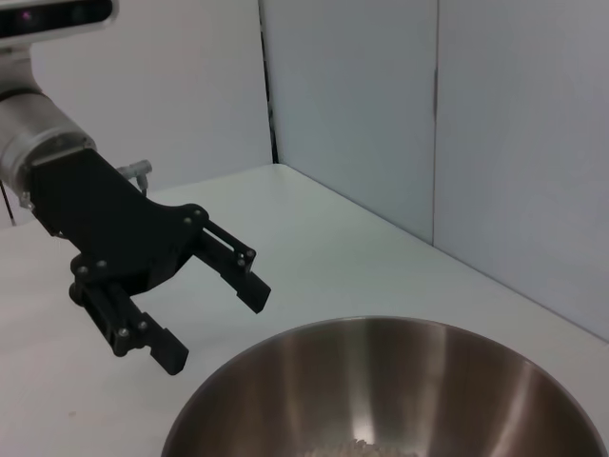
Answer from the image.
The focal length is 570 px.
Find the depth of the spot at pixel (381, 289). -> 23.6 inches
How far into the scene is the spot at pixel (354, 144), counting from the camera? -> 29.7 inches
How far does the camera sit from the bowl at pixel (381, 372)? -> 15.5 inches
